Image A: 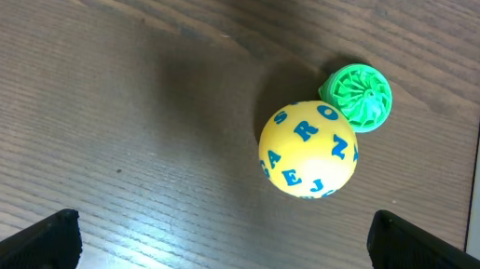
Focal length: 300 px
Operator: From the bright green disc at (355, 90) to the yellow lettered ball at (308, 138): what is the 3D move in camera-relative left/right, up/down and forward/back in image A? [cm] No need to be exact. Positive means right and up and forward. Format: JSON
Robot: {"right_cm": -5, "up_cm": -3, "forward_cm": -4}
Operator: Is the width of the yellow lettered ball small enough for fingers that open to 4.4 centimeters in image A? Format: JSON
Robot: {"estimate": false}
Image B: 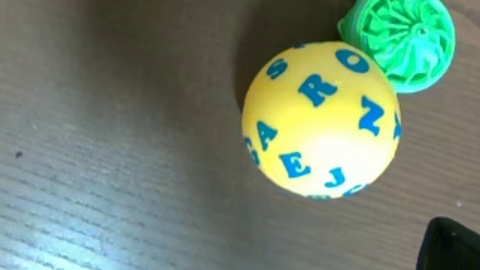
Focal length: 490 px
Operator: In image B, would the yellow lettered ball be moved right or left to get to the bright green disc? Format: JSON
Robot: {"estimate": "right"}
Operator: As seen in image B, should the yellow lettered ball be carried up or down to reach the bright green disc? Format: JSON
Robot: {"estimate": "up"}
